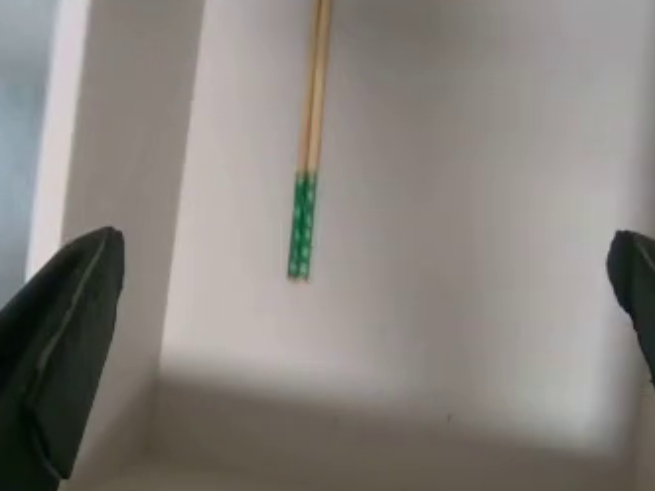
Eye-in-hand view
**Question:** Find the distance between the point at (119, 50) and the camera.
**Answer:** 391 mm, roughly.

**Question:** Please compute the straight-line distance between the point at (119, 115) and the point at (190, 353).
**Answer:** Approximately 179 mm.

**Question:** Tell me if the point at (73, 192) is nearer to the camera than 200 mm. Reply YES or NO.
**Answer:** NO.

